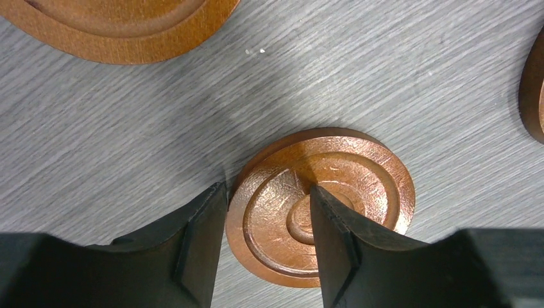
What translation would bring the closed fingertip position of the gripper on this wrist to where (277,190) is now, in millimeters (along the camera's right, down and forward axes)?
(6, 1, 1)

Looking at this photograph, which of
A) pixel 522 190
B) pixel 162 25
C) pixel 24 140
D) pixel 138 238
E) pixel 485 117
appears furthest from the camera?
pixel 522 190

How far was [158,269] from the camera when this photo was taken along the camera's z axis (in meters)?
0.06

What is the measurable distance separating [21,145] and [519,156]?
0.27 metres

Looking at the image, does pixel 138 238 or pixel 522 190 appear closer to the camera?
pixel 138 238

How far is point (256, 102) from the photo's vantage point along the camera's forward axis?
13.3 centimetres

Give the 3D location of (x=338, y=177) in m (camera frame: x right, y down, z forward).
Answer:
(0.036, 0.012, 0.150)

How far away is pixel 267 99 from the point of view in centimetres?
13.3

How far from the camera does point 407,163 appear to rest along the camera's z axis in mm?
159

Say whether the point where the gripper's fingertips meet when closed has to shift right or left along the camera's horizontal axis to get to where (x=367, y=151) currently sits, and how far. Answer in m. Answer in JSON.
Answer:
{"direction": "right", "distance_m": 0.052}

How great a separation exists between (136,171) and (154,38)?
0.227 feet

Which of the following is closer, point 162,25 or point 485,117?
point 162,25

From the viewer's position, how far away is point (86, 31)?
10.4 cm

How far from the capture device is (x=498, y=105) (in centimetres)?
14.8

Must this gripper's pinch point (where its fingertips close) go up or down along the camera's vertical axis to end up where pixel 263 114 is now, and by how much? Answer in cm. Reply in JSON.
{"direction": "up", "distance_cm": 3.8}

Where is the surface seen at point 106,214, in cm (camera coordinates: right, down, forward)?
(-9.2, 3.3, 15.4)

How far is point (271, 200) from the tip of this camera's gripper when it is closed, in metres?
0.008

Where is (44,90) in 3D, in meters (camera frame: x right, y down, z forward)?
(-0.100, -0.029, 0.121)

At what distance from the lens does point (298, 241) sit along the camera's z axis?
168 millimetres

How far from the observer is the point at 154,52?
10.9 centimetres

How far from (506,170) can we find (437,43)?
0.10 meters

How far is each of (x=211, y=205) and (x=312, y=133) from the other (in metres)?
0.06

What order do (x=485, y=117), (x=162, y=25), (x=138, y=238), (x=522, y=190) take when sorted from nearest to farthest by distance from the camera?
1. (x=138, y=238)
2. (x=162, y=25)
3. (x=485, y=117)
4. (x=522, y=190)

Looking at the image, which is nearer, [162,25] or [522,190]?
[162,25]

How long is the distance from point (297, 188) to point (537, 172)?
0.15 metres

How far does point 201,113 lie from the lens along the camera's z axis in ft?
0.44

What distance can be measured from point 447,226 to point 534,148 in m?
0.07
